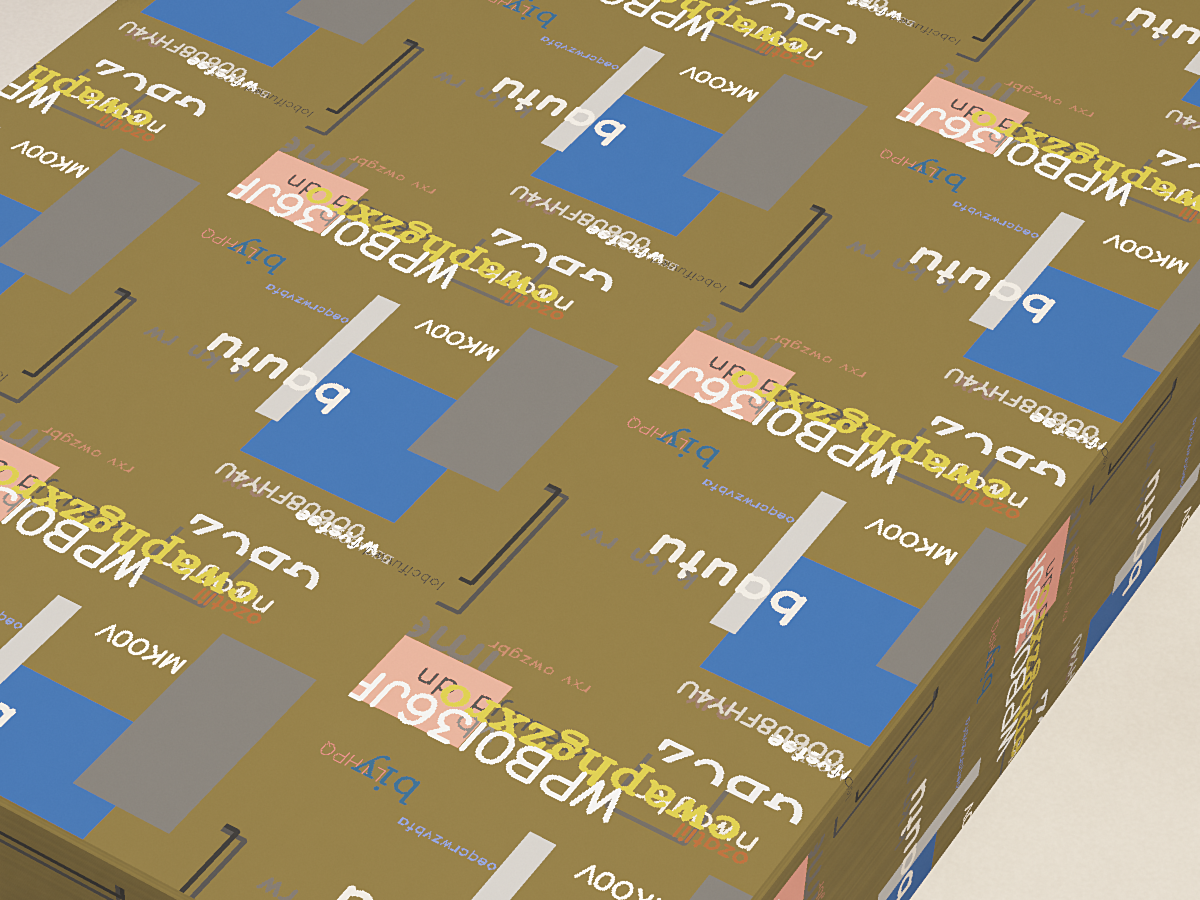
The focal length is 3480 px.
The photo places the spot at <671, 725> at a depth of 46.0 cm.
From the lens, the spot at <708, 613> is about 47.5 cm away.
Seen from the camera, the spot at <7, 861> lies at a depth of 45.4 cm.
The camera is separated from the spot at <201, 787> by 44.9 cm.
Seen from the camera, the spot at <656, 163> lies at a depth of 54.8 cm.
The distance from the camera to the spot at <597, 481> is 49.4 cm.
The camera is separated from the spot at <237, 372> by 50.8 cm.
